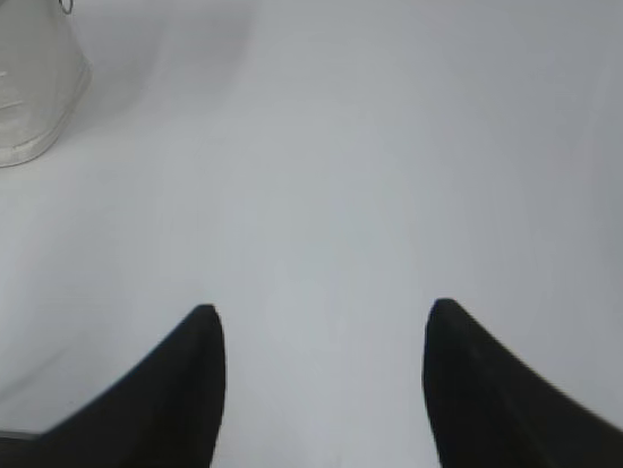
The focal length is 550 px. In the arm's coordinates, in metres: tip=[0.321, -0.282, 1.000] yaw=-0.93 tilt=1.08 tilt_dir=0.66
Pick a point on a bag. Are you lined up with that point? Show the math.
Bag: at (19, 82)
Spot straight below the gripper: below the picture
Error right in the picture ≈ -0.226 m
Error up in the picture ≈ 0.289 m
Picture right, in the arm's axes = (cos(yaw), sin(yaw)) = (cos(-0.93), sin(-0.93)) = (0.598, -0.802)
Picture up, in the arm's axes = (-sin(yaw), cos(yaw)) = (0.802, 0.598)
Move = error right × picture right + error up × picture up = -0.226 × (0.598, -0.802) + 0.289 × (0.802, 0.598) = (0.097, 0.354) m
New position = tip + move = (0.321, -0.282) + (0.097, 0.354) = (0.418, 0.072) m
Distance to move = √(0.097² + 0.354²) = 0.367 m
Lined up (within 0.02 m)? 0.367 ≥ 0.02, so no
